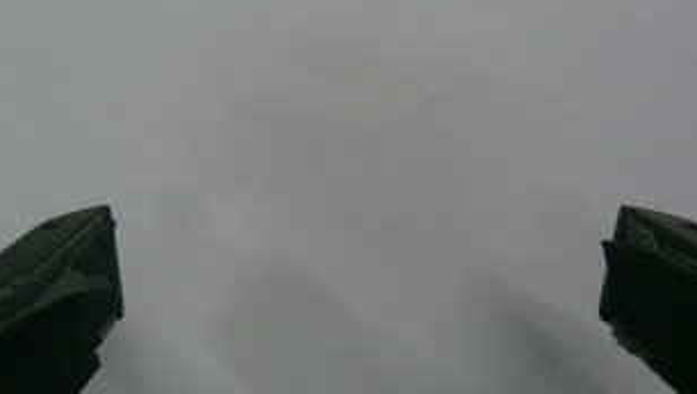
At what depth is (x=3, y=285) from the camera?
60 mm

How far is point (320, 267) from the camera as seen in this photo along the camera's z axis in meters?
0.13

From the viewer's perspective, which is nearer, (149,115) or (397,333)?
(397,333)

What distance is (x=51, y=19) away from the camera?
6.57 inches

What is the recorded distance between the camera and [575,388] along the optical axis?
0.11m

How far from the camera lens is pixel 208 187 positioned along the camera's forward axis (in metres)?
0.14

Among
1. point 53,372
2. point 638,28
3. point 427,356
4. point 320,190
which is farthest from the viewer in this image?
point 638,28

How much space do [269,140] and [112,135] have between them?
0.05 m

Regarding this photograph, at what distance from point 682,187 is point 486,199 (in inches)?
1.96

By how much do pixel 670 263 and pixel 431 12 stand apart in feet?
0.38

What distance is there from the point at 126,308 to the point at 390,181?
76 millimetres

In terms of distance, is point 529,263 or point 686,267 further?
point 529,263

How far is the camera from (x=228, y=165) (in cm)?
13.9

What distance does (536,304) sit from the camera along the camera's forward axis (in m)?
0.12

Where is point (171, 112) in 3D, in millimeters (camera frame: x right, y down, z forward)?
(-54, -26, 148)

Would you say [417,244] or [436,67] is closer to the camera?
[417,244]

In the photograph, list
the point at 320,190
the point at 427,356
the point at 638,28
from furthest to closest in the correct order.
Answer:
the point at 638,28 > the point at 320,190 > the point at 427,356

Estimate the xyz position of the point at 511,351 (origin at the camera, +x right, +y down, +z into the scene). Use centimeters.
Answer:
(3.7, 3.5, 11.5)

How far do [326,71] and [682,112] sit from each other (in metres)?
0.10

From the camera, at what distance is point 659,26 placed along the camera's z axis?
0.523 ft

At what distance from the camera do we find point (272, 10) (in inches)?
6.58

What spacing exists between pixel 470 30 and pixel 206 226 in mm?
103

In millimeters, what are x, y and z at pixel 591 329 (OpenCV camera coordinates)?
(55, 30, 117)
